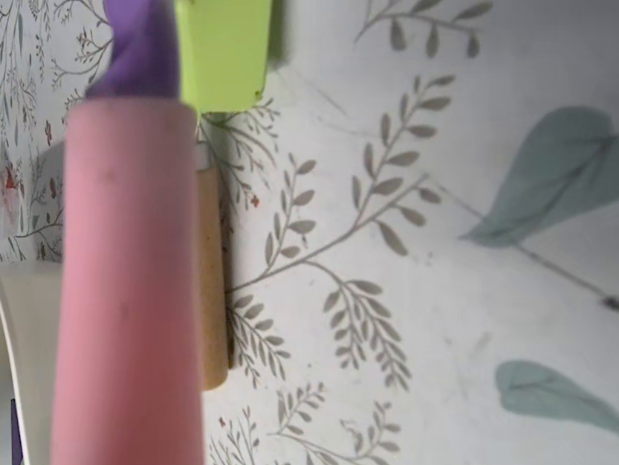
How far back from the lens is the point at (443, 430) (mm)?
136
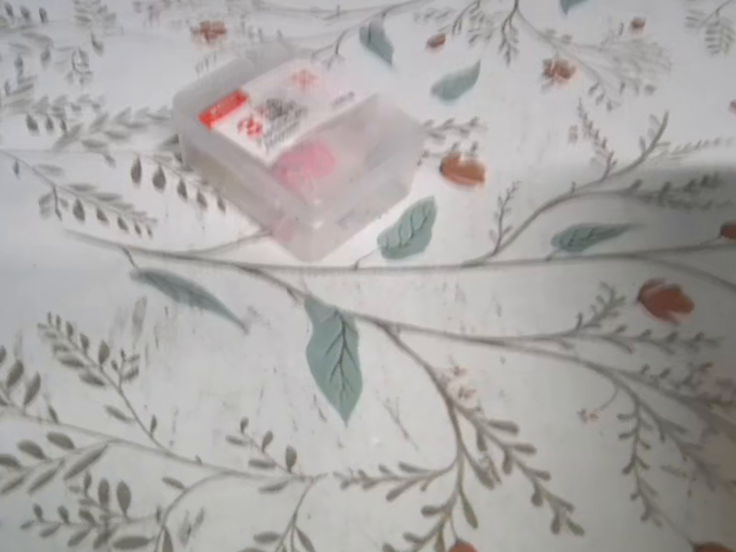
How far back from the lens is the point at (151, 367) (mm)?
169
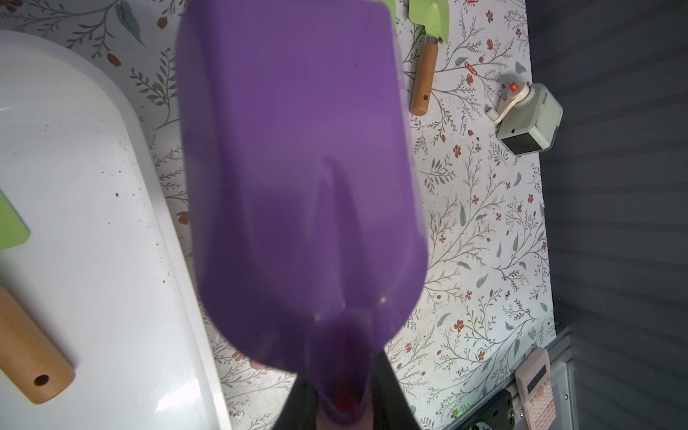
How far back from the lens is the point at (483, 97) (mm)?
377
